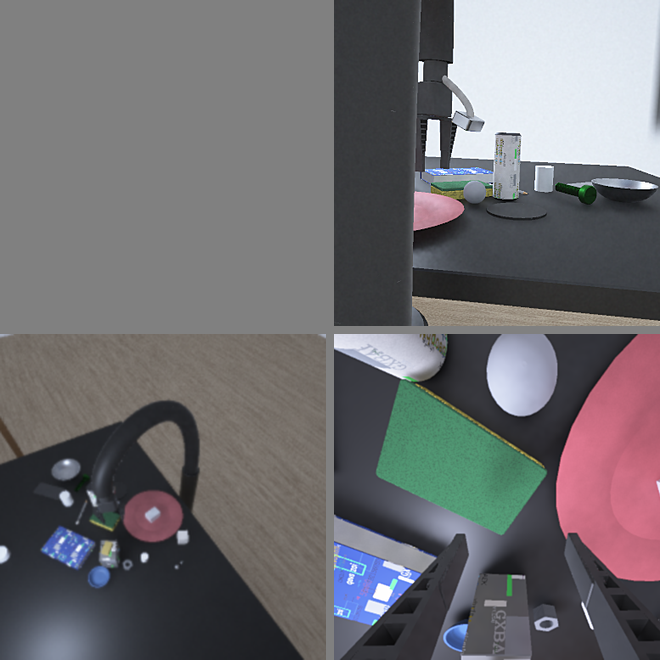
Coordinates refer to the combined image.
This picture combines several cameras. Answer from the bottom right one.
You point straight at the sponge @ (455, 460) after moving 0.045 m left and 0.054 m up.
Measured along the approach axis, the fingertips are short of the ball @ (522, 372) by 0.010 m.
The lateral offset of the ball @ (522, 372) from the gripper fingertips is 0.003 m right.
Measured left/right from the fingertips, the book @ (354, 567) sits 0.159 m left.
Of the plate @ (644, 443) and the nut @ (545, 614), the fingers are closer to the plate.
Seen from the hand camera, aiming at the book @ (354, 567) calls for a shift down.
